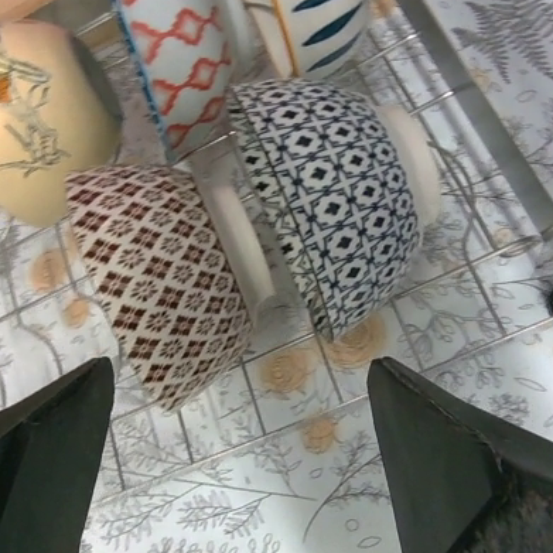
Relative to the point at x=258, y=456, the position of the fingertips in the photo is higher.
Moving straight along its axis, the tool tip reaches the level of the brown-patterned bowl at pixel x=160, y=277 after 1.9 in.
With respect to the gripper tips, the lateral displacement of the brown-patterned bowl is 1.1 in to the left.
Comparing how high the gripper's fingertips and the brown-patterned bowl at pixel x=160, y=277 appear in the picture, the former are lower.
